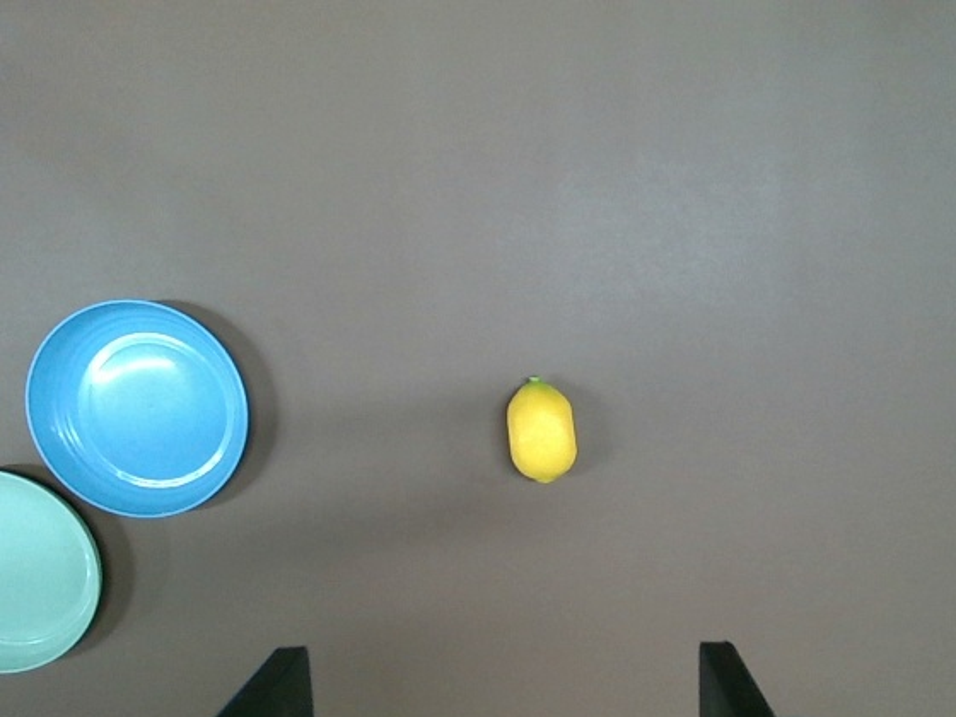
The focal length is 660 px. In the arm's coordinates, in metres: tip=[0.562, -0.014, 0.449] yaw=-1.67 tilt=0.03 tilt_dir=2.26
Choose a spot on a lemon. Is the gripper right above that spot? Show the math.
Lemon: at (540, 413)
Going straight down, the gripper lands at: (544, 419)
Offset right in the image ≈ -0.003 m
Offset up in the image ≈ 0.004 m
Image right, in the arm's axes = (cos(yaw), sin(yaw)) = (cos(-1.67), sin(-1.67)) = (-0.099, -0.995)
Image up, in the arm's axes = (-sin(yaw), cos(yaw)) = (0.995, -0.099)
Move = offset right × image right + offset up × image up = -0.003 × (-0.099, -0.995) + 0.004 × (0.995, -0.099) = (0.004, 0.003) m
Target = tip + move = (0.562, -0.014) + (0.004, 0.003) = (0.566, -0.011) m
Length of the move = √(0.004² + 0.003²) = 0.005 m
Lined up (within 0.02 m)? 0.005 < 0.02, so yes
